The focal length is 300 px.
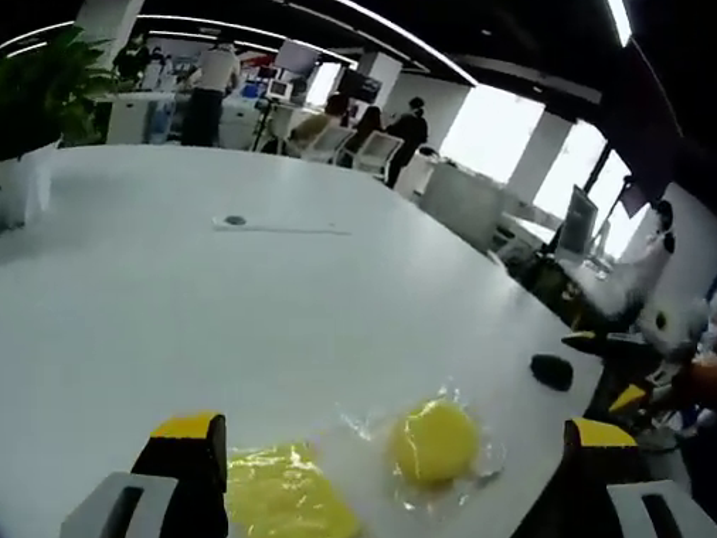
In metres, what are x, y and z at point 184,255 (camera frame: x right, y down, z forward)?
(-0.249, -0.021, 0.378)

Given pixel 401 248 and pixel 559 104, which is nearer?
pixel 401 248

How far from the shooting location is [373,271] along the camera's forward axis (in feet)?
1.746

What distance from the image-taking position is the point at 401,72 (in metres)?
5.741

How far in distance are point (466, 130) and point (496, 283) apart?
5259 mm

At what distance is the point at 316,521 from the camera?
134 mm

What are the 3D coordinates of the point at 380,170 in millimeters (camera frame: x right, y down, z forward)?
(222, -1072, 3145)

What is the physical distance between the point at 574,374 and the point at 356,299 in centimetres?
45.3

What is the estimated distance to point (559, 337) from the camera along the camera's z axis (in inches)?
22.39

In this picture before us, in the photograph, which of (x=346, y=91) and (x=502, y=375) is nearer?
(x=502, y=375)

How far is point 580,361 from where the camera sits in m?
0.502

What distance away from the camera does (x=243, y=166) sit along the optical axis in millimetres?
807

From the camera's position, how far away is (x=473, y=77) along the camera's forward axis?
4.440 meters

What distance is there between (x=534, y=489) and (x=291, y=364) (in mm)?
306

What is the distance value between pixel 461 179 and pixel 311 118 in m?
1.523

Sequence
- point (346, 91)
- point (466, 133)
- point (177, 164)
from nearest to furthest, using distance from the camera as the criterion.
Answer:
point (177, 164), point (346, 91), point (466, 133)

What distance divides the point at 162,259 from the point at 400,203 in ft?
2.701

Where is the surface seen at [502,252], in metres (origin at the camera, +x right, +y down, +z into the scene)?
(1.113, -0.134, 2.147)

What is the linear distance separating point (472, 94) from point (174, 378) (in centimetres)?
618.7

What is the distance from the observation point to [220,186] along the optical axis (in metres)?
0.627

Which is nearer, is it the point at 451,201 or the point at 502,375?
the point at 502,375

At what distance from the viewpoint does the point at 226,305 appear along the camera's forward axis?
0.333 meters

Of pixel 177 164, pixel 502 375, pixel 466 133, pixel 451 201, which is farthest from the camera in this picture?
pixel 466 133
